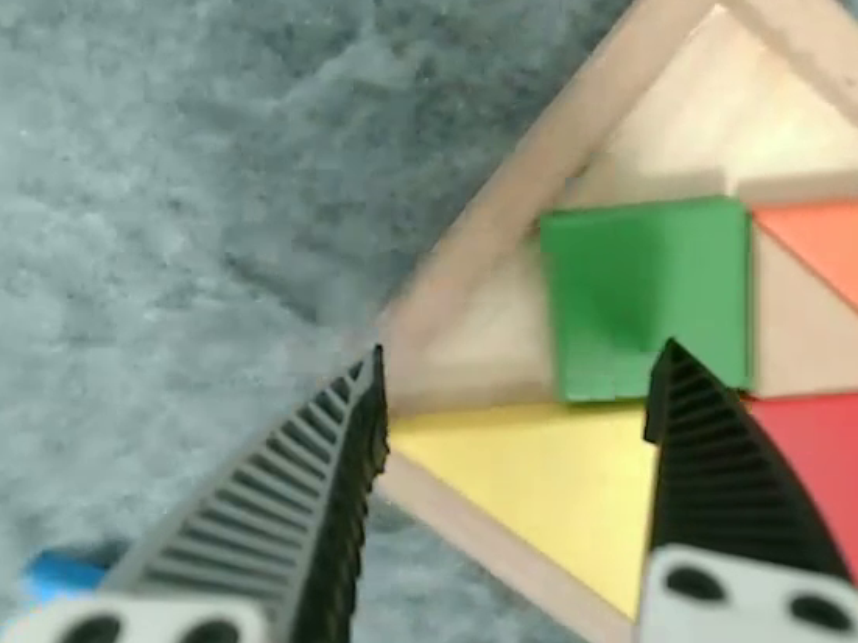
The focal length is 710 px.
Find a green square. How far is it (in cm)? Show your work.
Position in the image: (645, 293)
Edges: (549, 309), (752, 291)
Apparent size = sqrt((752 - 549)^2 + (309 - 291)^2) = 204 px
Physical size ≈ 3.4 cm
Distance = focal length * physical size / apparent size = 710 * 3.4 / 204 = 11.8 cm
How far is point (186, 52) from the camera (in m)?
0.102
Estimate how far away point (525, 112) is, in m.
0.109
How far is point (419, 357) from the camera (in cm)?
12.6
